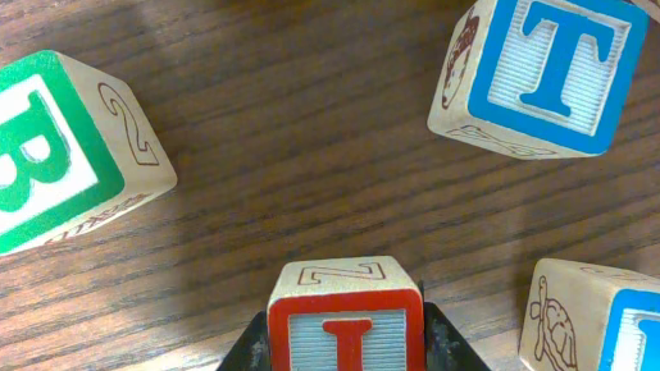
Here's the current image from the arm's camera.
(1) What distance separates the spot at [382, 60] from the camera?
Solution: About 108 mm from the camera.
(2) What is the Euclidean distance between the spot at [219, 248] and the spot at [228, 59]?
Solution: It comes to 49 mm.
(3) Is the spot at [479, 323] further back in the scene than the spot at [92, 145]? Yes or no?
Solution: Yes.
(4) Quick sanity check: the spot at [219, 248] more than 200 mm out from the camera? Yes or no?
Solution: No.
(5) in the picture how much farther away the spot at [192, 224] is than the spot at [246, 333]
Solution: The gap is 27 mm.
